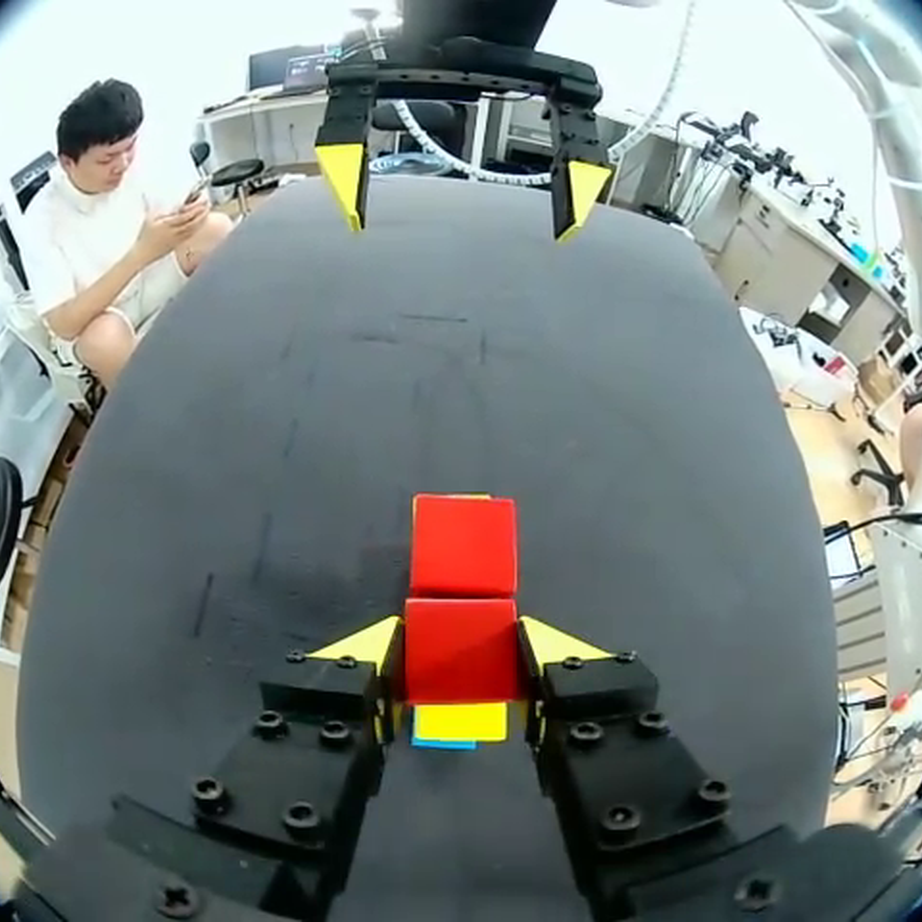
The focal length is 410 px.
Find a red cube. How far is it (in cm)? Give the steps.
Location: (463, 548)
Endpoints: (411, 545), (515, 547)
Size in the image = √((515 - 411)² + (547 - 545)²) = 104 px
Real size ≈ 3.0 cm
Distance from the camera = focal length × real size / size in the image = 410 × 3.0 / 104 = 11.8 cm
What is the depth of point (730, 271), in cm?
149.0
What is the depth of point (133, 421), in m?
0.259
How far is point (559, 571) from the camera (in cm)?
23.7
